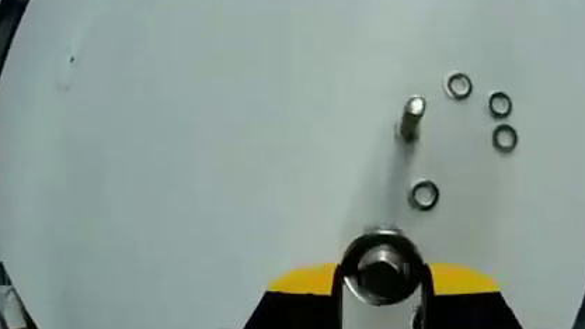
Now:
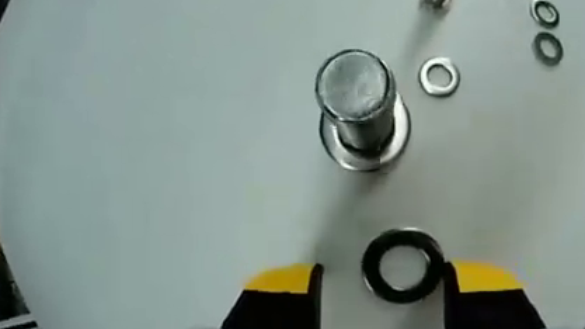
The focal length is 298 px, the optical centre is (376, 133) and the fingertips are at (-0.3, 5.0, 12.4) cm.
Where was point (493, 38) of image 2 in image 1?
[458, 145]
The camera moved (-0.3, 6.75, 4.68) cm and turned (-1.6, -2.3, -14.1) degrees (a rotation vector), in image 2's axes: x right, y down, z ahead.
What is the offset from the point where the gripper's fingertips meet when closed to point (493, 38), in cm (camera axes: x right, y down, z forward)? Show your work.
In image 1: (458, 145)
Lens distortion: too large to triangulate
Depth by eye ≈ 14.4 cm
Right of the camera ≈ 6.2 cm
Down from the camera ≈ -5.0 cm
From the fingertips = (right, down, depth) - fingertips = (6.2, -5.0, 14.4) - (-0.3, 5.0, 12.4) = (6.5, -10.0, 2.0) cm
Would the fingertips close on that exact spot? no
